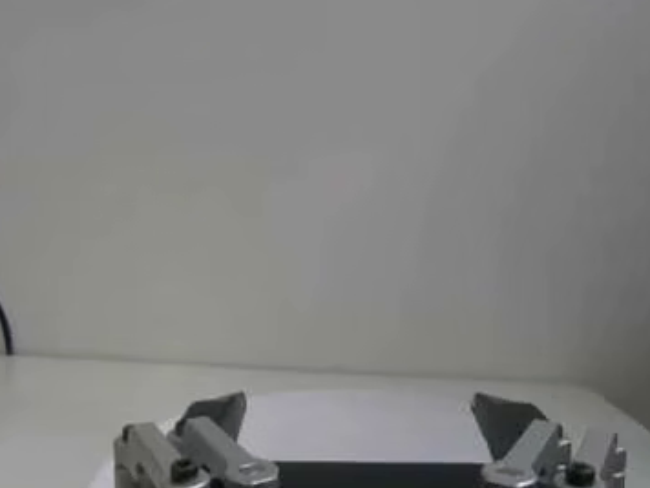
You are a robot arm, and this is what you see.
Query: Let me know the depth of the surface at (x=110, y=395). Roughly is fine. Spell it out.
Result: five hundred forty-three millimetres
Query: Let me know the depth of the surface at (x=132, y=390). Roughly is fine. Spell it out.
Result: five hundred sixty-five millimetres
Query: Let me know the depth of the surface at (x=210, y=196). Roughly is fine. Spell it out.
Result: six hundred fifty-four millimetres
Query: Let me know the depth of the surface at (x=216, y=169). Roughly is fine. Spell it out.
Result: six hundred fifty-one millimetres
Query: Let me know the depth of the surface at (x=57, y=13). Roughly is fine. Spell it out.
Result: six hundred thirty-nine millimetres
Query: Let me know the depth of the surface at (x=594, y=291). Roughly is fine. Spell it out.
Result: six hundred seventy-nine millimetres
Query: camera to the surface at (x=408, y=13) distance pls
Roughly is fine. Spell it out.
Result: six hundred forty-three millimetres
